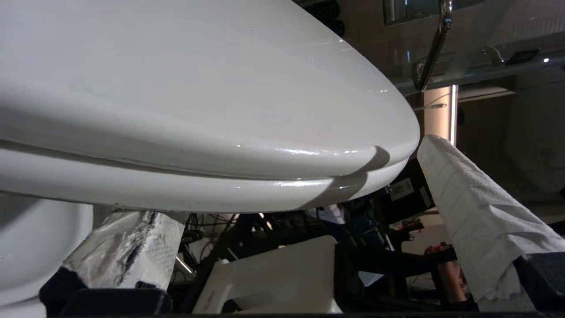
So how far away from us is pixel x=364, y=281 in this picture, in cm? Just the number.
37.0
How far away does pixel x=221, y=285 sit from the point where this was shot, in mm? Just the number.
471
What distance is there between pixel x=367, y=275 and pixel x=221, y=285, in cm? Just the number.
24.0
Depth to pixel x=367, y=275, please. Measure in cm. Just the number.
37.1
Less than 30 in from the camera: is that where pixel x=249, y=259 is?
Yes.
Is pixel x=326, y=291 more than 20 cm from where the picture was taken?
Yes.
